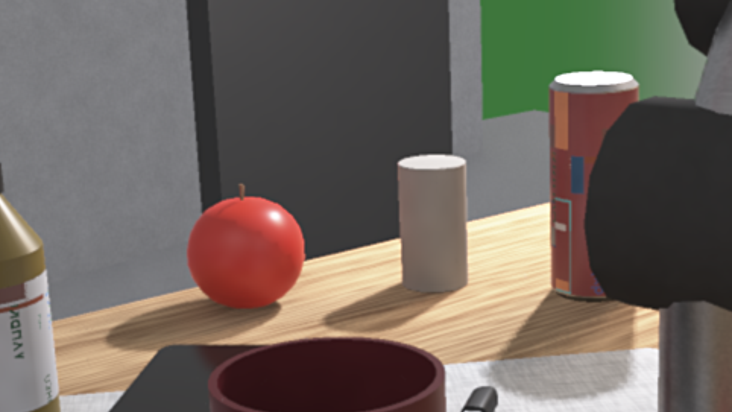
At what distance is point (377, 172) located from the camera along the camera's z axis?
1953 mm

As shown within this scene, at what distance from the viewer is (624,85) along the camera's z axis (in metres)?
0.850

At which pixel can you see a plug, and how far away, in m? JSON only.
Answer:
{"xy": [479, 409], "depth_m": 0.686}

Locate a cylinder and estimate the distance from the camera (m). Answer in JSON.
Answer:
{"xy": [433, 222], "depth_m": 0.900}

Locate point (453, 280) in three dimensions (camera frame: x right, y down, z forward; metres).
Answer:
(0.055, 0.047, 0.912)

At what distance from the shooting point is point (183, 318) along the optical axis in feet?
2.892

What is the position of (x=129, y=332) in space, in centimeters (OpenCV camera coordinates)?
(-14.2, 7.6, 85.9)

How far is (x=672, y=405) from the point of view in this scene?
0.375 metres

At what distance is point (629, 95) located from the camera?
0.852 metres

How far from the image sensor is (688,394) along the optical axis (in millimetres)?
369

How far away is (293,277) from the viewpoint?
883 mm

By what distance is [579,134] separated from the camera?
853mm
